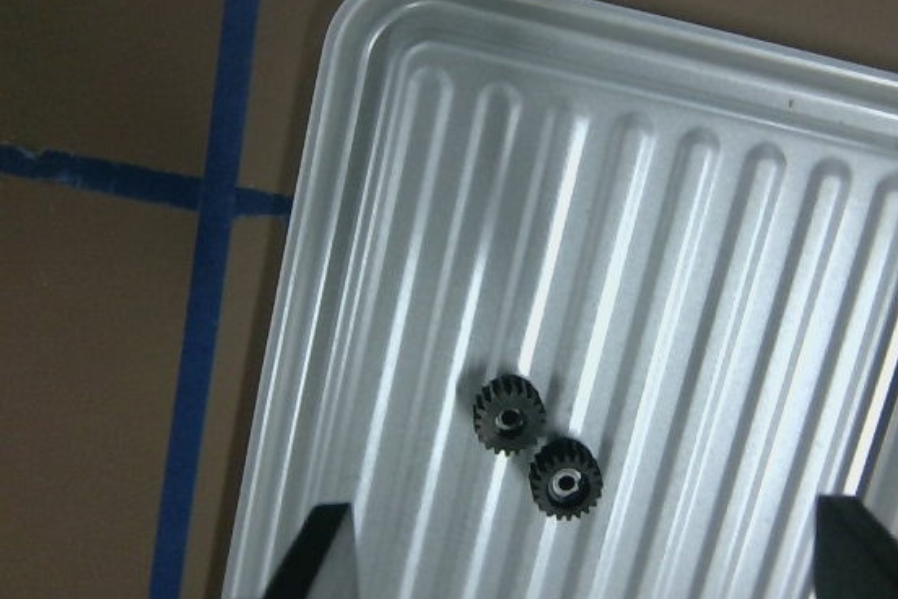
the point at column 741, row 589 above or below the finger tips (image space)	Below.
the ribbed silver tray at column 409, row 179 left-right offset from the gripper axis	46 millimetres to the left.
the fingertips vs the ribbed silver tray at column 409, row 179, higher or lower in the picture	Lower.
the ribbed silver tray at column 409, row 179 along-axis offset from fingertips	71 millimetres.
